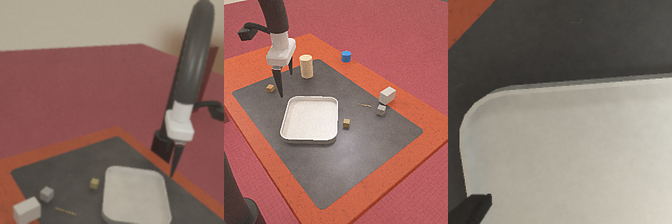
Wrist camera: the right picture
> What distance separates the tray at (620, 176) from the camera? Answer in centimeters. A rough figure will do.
About 31 centimeters.
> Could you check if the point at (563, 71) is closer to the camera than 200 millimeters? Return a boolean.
False
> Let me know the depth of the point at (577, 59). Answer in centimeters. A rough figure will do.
Close to 29 centimeters.
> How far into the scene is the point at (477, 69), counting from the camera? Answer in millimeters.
That's 303 millimeters.
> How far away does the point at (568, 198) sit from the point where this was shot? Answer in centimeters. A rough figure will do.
Its depth is about 32 centimeters.
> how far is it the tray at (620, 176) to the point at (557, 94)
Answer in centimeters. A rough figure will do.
I get 8 centimeters.
